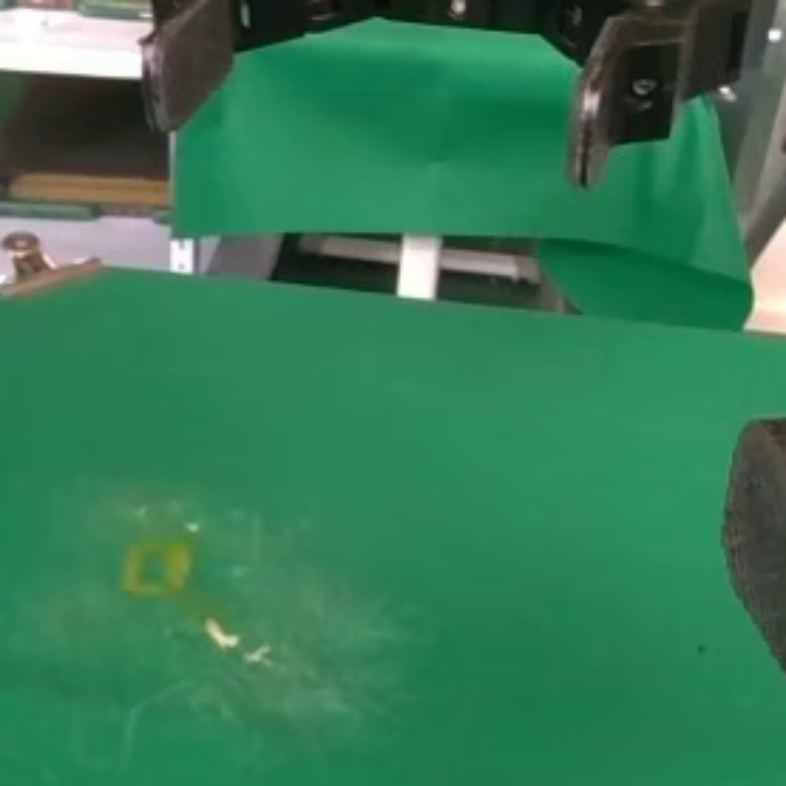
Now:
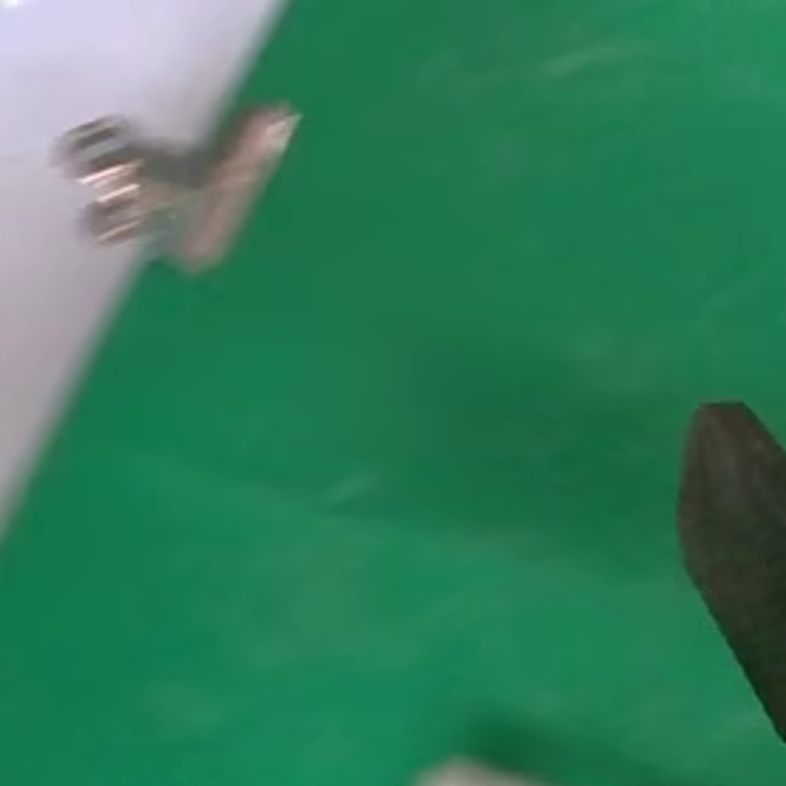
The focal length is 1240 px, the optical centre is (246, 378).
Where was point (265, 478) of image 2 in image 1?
out of view
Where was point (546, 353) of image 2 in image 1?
out of view
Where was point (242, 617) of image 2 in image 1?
out of view
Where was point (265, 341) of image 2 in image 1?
out of view
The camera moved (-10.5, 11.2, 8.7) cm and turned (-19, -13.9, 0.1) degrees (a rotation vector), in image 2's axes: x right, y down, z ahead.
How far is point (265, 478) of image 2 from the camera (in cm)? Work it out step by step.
Match in image 1: out of view, so can't triangulate
Estimated depth ≈ 35.5 cm
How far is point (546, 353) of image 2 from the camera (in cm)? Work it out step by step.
Match in image 1: out of view, so can't triangulate
Estimated depth ≈ 36.5 cm
